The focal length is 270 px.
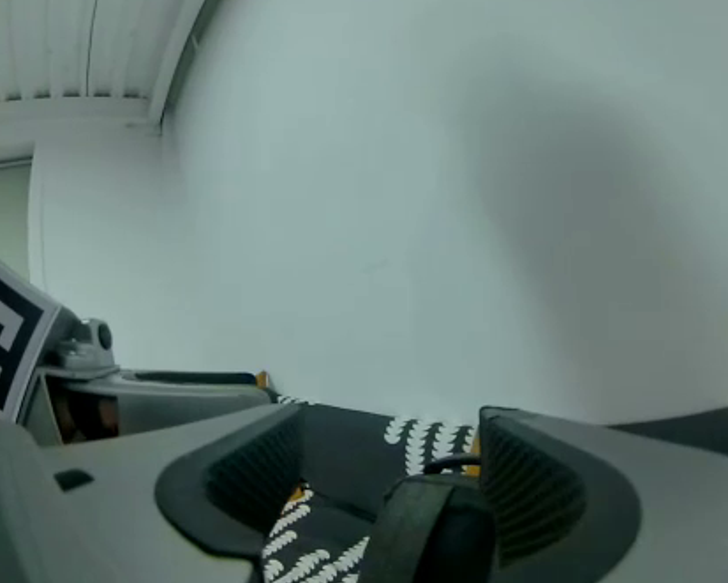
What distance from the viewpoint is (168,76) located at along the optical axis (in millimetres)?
1243

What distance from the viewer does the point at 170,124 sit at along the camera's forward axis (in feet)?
5.221

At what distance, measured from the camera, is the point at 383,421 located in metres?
0.632

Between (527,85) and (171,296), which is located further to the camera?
(171,296)

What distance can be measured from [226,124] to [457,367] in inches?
49.59

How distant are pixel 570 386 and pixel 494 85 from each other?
51.2cm

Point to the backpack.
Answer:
[425,575]

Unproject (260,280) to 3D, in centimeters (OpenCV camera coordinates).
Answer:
(-38.0, -3.7, 94.4)

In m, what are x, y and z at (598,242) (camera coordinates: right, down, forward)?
(0.329, -0.067, 0.291)

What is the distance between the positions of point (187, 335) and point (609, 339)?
6.596 feet

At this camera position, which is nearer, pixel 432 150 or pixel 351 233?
pixel 432 150

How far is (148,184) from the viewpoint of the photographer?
60.58 inches

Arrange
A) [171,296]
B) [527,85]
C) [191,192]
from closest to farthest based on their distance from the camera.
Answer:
[527,85], [191,192], [171,296]

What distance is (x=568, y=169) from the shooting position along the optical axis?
297mm

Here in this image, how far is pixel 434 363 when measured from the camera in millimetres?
528

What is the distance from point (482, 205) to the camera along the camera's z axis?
0.399 metres

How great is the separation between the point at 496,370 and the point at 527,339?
0.087 m

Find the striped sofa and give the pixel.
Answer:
[305,582]

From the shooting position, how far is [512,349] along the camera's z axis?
41.2cm
